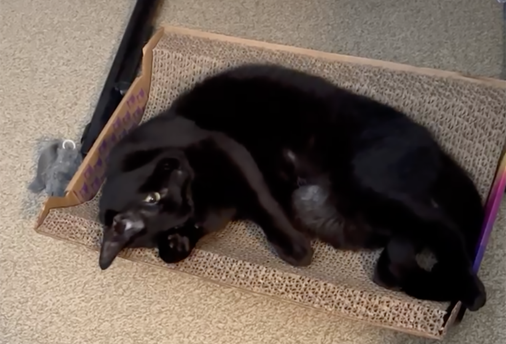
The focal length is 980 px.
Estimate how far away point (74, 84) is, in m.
1.296
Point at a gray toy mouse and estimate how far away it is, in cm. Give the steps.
Location: (56, 167)
Edge pixels: (37, 193), (71, 140)
Span in the image = √((71 − 37)² + (193 − 140)²) = 63 px
Actual span ≈ 7.6 cm
Distance from the camera = focal length × actual span / span in the image = 980 × 7.6 / 63 = 118.2 cm
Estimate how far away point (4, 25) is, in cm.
138.7
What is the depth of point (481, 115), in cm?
103.4
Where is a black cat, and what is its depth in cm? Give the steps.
Location: (351, 173)
Edge pixels: (210, 77), (483, 287)
Span in the image = √((483 − 210)² + (287 − 77)²) = 344 px
Actual span ≈ 35.5 cm
Distance from the camera = focal length × actual span / span in the image = 980 × 35.5 / 344 = 101.1 cm
